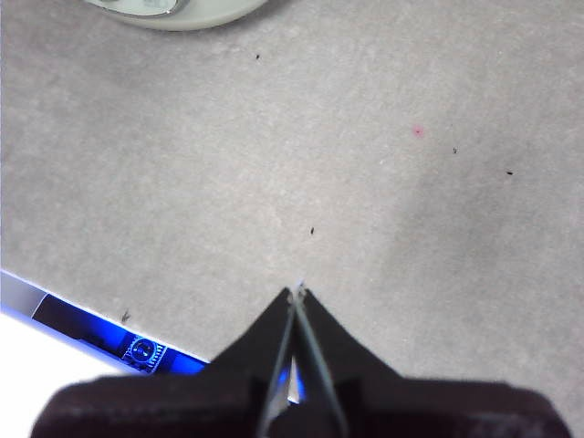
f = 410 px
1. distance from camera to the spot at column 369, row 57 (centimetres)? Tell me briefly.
Looking through the camera, the spot at column 369, row 57 is about 38.3 cm away.
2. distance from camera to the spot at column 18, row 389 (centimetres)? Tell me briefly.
Looking through the camera, the spot at column 18, row 389 is about 30.7 cm away.
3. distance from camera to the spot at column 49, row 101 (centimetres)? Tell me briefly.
Looking through the camera, the spot at column 49, row 101 is about 35.0 cm away.
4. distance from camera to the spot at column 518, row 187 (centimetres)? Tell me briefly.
Looking through the camera, the spot at column 518, row 187 is about 37.1 cm away.
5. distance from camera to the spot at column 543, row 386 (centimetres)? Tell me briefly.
Looking through the camera, the spot at column 543, row 386 is about 34.1 cm away.
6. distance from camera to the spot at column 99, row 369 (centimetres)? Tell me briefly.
Looking through the camera, the spot at column 99, row 369 is about 31.6 cm away.
